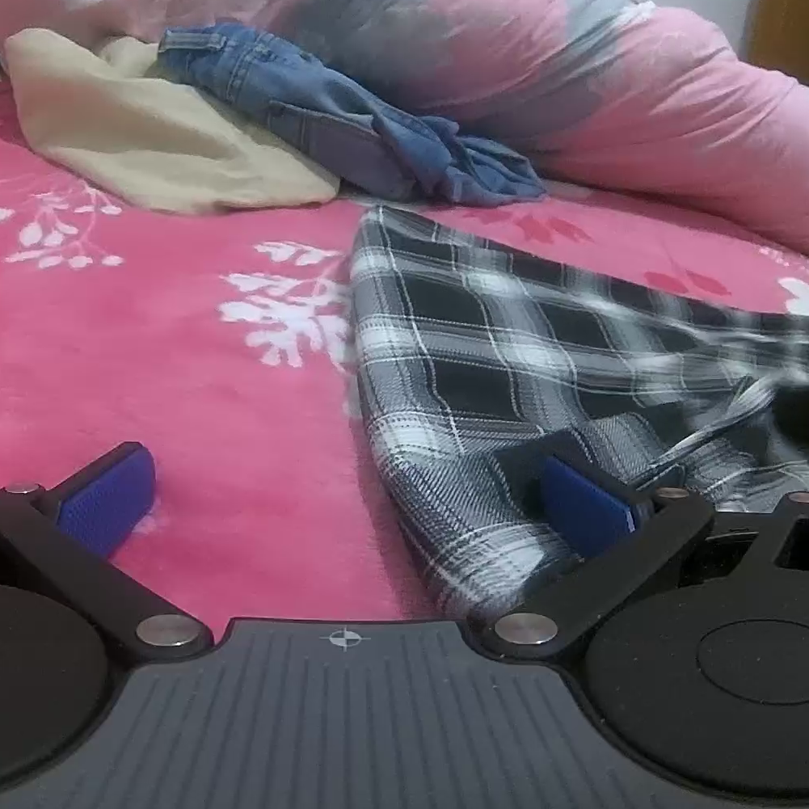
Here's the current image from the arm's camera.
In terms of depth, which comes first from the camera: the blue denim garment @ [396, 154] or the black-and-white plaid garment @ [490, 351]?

The nearer one is the black-and-white plaid garment.

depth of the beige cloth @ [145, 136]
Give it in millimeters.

That's 383 mm.

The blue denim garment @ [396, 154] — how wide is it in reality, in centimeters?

It's about 6.5 cm across.

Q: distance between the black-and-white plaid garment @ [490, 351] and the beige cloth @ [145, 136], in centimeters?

Just about 28.4 cm.

